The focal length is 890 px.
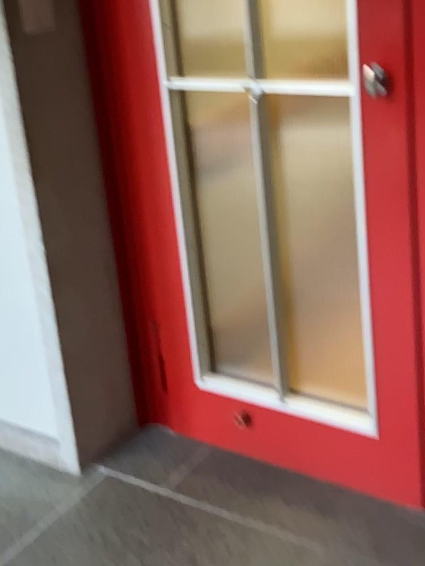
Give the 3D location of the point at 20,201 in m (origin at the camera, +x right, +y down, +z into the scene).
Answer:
(-0.50, -0.21, 2.30)

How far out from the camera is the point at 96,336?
2540 mm

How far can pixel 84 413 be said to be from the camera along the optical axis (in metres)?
2.55

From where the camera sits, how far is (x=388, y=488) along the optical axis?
7.70 ft

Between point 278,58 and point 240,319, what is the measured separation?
0.99 meters

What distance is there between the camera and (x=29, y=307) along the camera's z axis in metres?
2.47

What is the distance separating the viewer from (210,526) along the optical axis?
2.35 meters

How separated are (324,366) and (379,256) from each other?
1.01 metres

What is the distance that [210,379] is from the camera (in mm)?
2585

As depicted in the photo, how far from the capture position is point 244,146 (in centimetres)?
268

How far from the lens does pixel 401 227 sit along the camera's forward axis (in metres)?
2.02

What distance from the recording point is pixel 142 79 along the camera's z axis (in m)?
2.25

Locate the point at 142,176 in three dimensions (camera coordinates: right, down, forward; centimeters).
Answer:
(-19, -29, 237)

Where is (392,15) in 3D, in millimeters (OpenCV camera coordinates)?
(379, -560, 1843)
